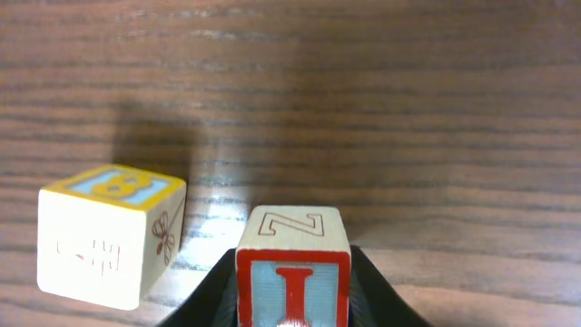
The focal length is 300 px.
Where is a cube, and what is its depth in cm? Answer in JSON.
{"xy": [112, 209], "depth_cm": 7.6}
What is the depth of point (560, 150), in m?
0.095
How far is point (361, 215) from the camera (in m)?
0.104
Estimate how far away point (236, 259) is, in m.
0.077
